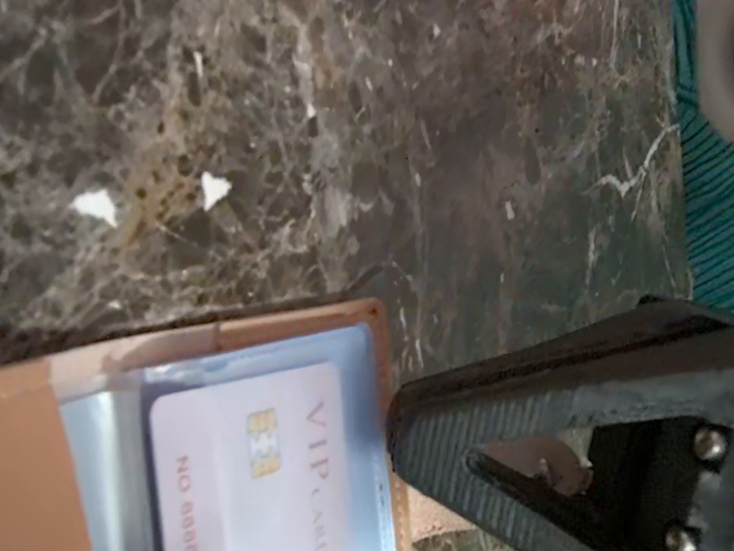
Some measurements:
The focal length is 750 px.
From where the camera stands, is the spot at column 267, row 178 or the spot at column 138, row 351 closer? The spot at column 138, row 351.
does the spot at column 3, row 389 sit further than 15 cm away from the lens Nope.
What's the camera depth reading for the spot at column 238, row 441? 13.3 cm.
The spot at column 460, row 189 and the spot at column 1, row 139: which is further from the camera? The spot at column 460, row 189.
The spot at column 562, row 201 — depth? 32.6 cm.
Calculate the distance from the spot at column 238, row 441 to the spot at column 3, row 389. 4.6 cm.
